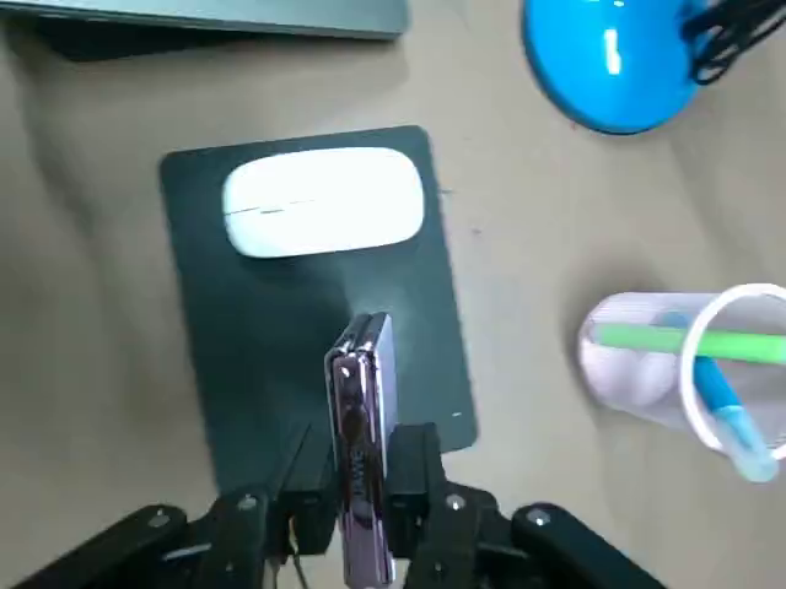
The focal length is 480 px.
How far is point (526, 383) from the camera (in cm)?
31.4
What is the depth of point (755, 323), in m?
0.262
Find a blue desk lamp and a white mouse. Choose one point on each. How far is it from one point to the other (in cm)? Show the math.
Blue desk lamp: pixel (613, 61), depth ≈ 31.8 cm
White mouse: pixel (323, 203), depth ≈ 26.3 cm
Gap across the image ≈ 21.6 cm
Depth gap = 31.8 − 26.3 = 5.5 cm
Distance = √(gap across the image² + depth gap²) = √(21.6² + 5.5²) = 22.3 cm
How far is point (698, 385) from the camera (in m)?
0.262
